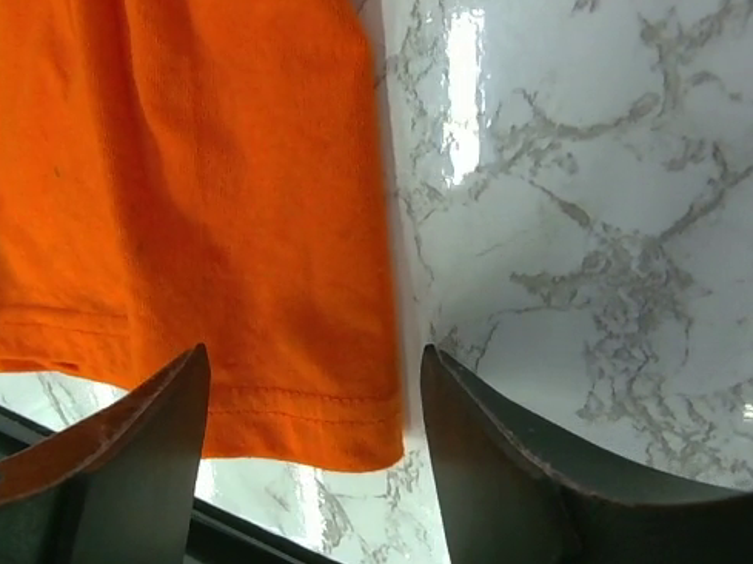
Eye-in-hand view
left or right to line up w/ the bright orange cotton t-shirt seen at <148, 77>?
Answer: Left
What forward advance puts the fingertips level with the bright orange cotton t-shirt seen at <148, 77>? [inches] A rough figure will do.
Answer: 2 in
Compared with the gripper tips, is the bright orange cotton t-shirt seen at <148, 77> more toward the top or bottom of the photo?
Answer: Top
